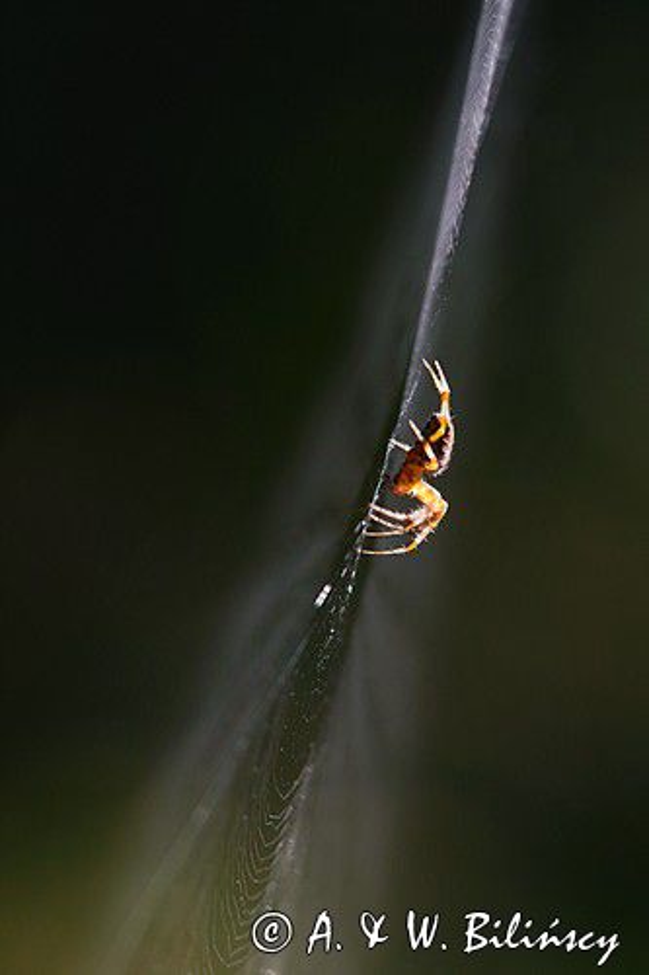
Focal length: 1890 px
In the real world, how long is the spider at (414, 474)?

roughly 2.0 cm

What is the depth value of the spider at (414, 474)?

roughly 19.6 cm

